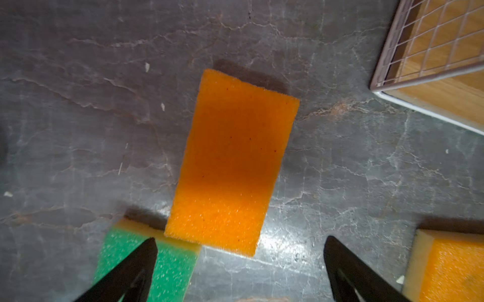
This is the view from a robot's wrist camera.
If someone viewed this photo upside down, would the green sponge at <179, 253> look higher than the orange sponge at <244, 115> to them?
yes
With y growing downward, would a filter keeping objects whose y is smaller than the y of the green sponge at <179, 253> keep the orange sponge at <244, 115>?
yes
